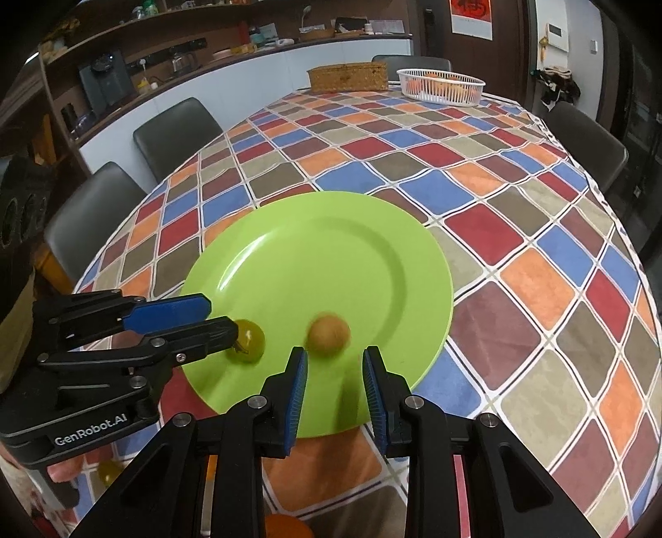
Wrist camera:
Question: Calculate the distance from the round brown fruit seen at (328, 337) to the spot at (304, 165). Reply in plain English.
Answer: The distance from the round brown fruit seen at (328, 337) to the spot at (304, 165) is 27 cm.

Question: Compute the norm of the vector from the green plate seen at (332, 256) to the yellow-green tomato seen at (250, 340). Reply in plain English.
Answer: From the green plate seen at (332, 256) to the yellow-green tomato seen at (250, 340) it is 10 cm.

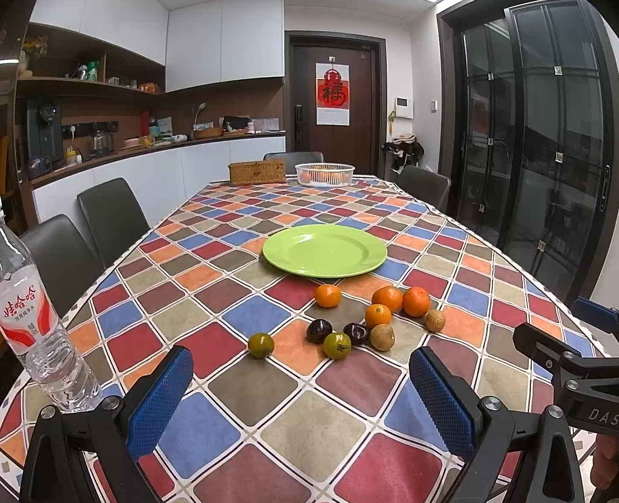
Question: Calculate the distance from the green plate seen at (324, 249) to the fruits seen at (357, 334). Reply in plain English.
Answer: The distance from the green plate seen at (324, 249) to the fruits seen at (357, 334) is 25 cm.

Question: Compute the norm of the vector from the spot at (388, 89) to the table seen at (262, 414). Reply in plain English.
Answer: From the spot at (388, 89) to the table seen at (262, 414) it is 274 cm.

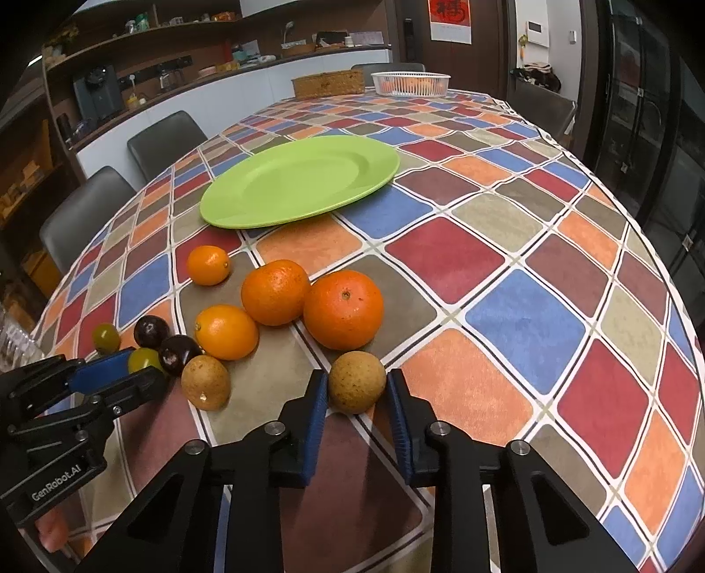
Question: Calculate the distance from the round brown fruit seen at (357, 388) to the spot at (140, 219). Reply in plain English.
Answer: The distance from the round brown fruit seen at (357, 388) to the spot at (140, 219) is 44 cm.

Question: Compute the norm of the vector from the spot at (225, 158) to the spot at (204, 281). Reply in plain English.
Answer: From the spot at (225, 158) to the spot at (204, 281) it is 37 cm.

